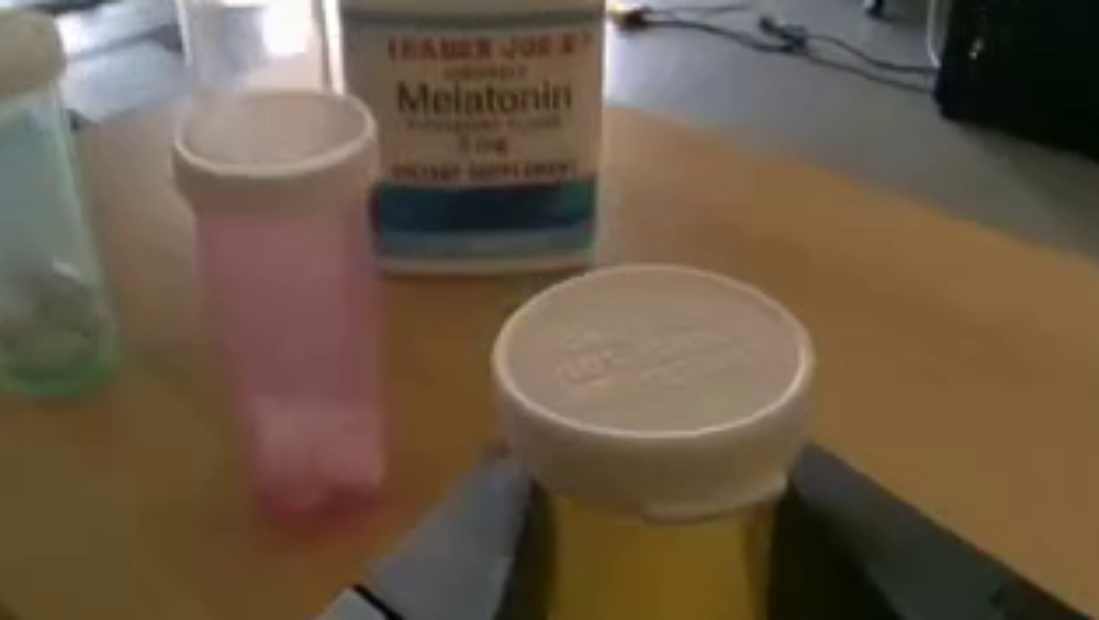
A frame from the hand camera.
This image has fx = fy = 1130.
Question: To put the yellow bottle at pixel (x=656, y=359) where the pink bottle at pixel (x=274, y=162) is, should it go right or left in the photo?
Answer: left

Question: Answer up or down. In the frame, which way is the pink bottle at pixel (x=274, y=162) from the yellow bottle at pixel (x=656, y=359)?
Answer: up

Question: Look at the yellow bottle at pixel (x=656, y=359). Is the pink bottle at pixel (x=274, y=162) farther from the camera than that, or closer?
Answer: farther

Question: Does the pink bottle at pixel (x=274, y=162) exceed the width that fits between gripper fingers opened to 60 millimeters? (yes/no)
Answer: no

